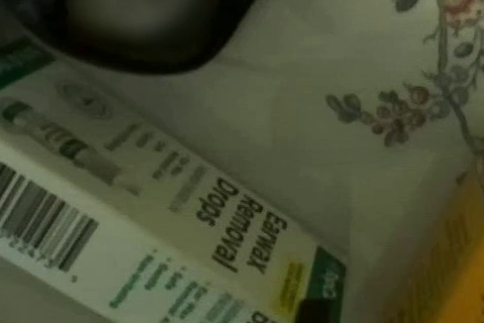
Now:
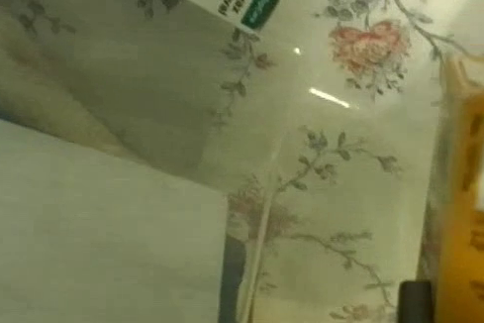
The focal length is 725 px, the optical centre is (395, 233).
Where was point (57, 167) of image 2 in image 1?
out of view
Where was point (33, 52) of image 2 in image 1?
out of view
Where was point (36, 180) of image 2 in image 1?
out of view
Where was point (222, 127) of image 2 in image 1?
out of view
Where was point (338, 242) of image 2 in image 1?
out of view
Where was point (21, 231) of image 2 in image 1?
out of view
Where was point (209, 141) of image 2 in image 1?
out of view
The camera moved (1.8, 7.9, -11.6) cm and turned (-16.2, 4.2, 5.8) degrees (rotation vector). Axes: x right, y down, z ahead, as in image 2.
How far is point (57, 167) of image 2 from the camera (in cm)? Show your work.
In image 1: out of view, so can't triangulate
Depth ≈ 24.0 cm
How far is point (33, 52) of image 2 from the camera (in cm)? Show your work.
In image 1: out of view, so can't triangulate
Depth ≈ 32.1 cm
